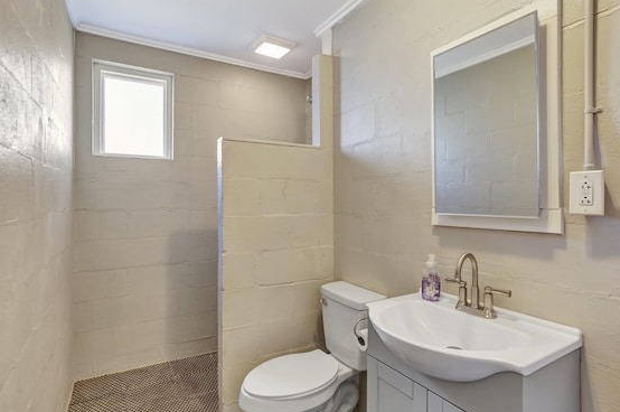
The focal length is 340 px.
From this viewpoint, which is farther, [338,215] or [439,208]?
[338,215]

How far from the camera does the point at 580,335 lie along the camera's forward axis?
3.30ft

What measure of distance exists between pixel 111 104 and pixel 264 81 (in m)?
1.20

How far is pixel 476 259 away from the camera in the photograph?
1.33m

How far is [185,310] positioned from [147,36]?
2.04 metres

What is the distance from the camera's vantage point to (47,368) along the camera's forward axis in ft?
4.73

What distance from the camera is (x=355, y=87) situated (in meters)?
2.04

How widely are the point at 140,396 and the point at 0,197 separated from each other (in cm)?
177

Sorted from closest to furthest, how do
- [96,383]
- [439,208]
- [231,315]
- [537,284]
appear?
[537,284] < [439,208] < [231,315] < [96,383]

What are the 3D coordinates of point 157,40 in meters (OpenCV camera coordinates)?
(-1.11, -1.20, 2.53)

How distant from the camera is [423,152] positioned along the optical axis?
158 centimetres

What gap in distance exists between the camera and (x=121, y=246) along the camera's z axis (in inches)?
96.2

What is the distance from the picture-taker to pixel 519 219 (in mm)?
1178

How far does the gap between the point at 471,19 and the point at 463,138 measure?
19.0 inches

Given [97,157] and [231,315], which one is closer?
[231,315]

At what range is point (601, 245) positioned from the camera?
3.18 feet

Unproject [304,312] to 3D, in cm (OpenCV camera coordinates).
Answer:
(-3, 67, 210)

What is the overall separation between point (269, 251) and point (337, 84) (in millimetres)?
1156

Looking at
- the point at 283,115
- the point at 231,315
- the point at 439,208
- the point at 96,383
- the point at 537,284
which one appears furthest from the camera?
the point at 283,115

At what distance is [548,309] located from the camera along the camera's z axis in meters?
1.10

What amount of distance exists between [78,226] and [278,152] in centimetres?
147

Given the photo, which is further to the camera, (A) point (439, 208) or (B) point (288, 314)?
(B) point (288, 314)

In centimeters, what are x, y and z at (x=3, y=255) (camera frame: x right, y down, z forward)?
(-83, 14, 94)
